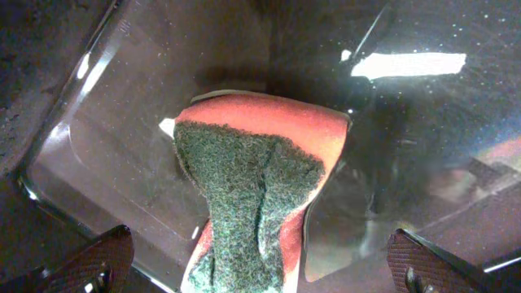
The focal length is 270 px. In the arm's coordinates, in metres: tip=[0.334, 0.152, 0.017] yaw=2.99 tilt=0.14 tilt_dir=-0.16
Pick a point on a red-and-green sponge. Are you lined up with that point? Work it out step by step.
Red-and-green sponge: pixel (253, 179)
Spot straight below the gripper: (259, 241)
Error right in the image ≈ -0.001 m
Error up in the image ≈ 0.029 m
Image right, in the arm's axes = (cos(yaw), sin(yaw)) = (cos(2.99), sin(2.99)) = (-0.989, 0.151)
Image up, in the arm's axes = (-sin(yaw), cos(yaw)) = (-0.151, -0.989)
Move = error right · image right + error up · image up = -0.001 · (-0.989, 0.151) + 0.029 · (-0.151, -0.989) = (-0.003, -0.029) m
Goal = tip + move = (0.334, 0.152) + (-0.003, -0.029) = (0.331, 0.123) m
Length of the move = √((-0.003)² + (-0.029)²) = 0.029 m
Lined up (within 0.02 m)? 0.029 ≥ 0.02, so no
